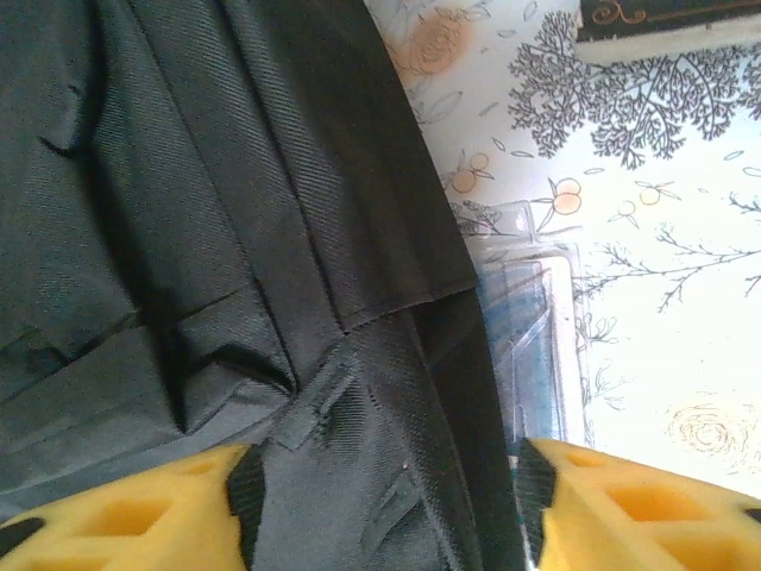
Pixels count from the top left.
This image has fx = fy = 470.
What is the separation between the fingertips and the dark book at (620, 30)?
0.162m

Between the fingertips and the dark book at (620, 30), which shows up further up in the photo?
the dark book at (620, 30)

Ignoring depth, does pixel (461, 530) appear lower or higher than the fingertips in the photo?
lower

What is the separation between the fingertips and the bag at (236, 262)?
0.104m

